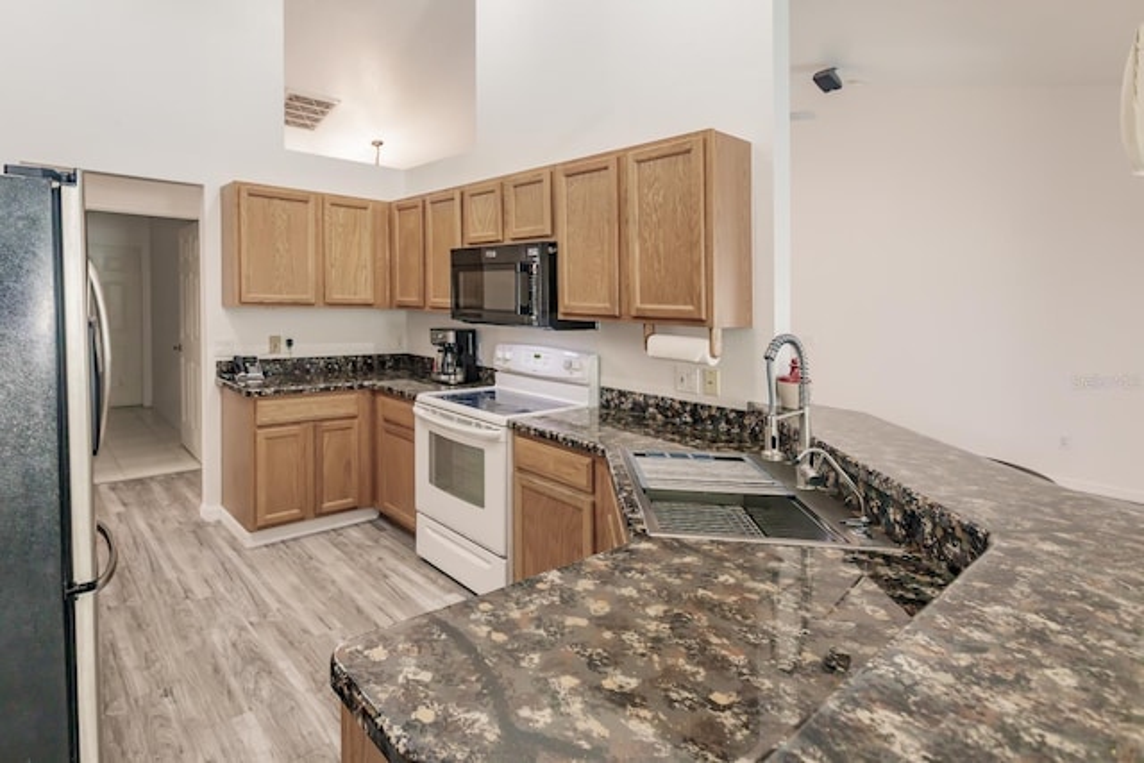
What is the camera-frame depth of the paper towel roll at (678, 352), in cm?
273.0
